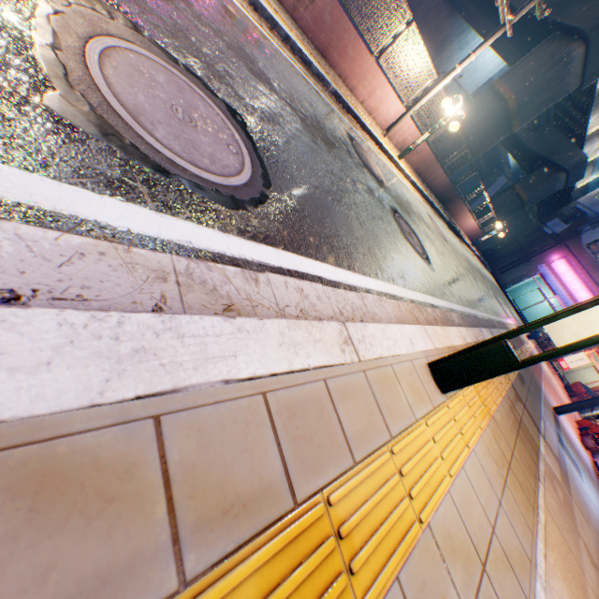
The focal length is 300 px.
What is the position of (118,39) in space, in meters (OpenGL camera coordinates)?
(-1.06, 1.52, -1.75)

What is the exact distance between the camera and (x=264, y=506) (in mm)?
776

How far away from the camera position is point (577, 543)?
9.29ft

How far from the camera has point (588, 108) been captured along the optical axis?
18547mm

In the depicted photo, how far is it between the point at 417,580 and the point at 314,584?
536 mm

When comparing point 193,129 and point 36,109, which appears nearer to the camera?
point 36,109

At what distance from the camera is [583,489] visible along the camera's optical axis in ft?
15.4

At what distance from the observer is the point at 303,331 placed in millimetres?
1287

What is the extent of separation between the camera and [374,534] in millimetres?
992

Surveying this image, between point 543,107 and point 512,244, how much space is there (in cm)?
1808

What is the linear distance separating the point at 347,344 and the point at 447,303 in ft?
14.4

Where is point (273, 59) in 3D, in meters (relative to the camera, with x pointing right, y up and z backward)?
(-0.40, 3.75, -4.68)

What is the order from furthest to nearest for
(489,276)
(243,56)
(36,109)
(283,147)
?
1. (489,276)
2. (243,56)
3. (283,147)
4. (36,109)

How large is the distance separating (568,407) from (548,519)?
6158 mm

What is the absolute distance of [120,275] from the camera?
1.02 meters

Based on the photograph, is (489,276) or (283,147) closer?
(283,147)

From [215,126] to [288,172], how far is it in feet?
2.57

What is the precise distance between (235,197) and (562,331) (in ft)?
6.91

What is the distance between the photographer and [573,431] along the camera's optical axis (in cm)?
822

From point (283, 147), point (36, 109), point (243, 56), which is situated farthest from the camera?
point (243, 56)

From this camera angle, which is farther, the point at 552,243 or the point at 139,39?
the point at 552,243

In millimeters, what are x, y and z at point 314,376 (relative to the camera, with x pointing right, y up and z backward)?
(58, -306, -1188)

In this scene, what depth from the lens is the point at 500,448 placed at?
99.5 inches
